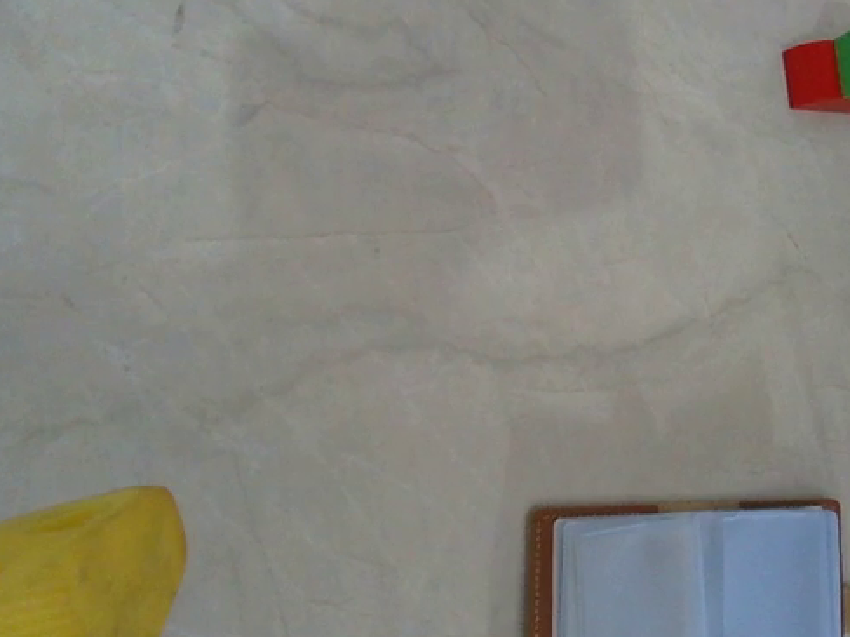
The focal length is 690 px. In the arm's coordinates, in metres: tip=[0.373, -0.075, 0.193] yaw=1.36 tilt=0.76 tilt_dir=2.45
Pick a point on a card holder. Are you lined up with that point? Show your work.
Card holder: at (694, 594)
Going straight down, the gripper lands at: (328, 450)
Gap right in the image ≈ 0.150 m
Gap up in the image ≈ -0.063 m
Image right, in the arm's axes = (cos(yaw), sin(yaw)) = (cos(1.36), sin(1.36)) = (0.209, 0.978)
Image up, in the arm's axes = (-sin(yaw), cos(yaw)) = (-0.978, 0.209)
Move = gap right * image right + gap up * image up = 0.150 * (0.209, 0.978) + (-0.063) * (-0.978, 0.209) = (0.093, 0.134) m
Target = tip + move = (0.373, -0.075) + (0.093, 0.134) = (0.466, 0.059) m
Distance to move = sqrt(0.093^2 + 0.134^2) = 0.163 m
Lined up (within 0.02 m)? 0.163 >= 0.02, so no
